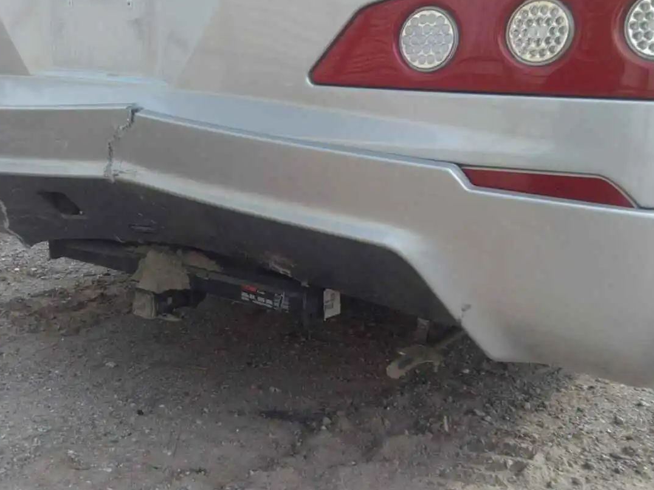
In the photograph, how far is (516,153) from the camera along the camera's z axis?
1906 mm

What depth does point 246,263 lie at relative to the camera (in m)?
2.63

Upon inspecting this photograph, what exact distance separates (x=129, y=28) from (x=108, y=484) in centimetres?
139

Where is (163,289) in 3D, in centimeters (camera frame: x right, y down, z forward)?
(-57, 15, 292)

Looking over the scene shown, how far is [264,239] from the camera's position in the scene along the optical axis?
2252mm

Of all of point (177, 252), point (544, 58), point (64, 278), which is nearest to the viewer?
point (544, 58)

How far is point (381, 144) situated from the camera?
2.04 metres

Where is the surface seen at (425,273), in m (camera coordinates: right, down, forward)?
(0.23, 0.07, 2.05)

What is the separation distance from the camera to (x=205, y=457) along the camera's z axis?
2.79 metres

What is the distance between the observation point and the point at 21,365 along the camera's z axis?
3.40 meters

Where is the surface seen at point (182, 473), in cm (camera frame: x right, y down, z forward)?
(-46, 73, 269)

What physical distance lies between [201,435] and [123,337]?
91 cm

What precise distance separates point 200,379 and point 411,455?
908mm

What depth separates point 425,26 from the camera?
1.97 metres

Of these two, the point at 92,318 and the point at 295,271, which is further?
the point at 92,318

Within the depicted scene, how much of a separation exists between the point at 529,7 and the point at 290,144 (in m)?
0.64

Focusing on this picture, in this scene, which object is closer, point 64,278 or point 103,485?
point 103,485

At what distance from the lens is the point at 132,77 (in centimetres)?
239

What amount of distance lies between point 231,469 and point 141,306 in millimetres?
680

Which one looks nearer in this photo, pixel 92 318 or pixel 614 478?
pixel 614 478

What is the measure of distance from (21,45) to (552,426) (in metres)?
2.23

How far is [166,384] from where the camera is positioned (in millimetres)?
3257

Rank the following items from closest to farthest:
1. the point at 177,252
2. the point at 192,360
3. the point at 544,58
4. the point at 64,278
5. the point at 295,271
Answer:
the point at 544,58 < the point at 295,271 < the point at 177,252 < the point at 192,360 < the point at 64,278
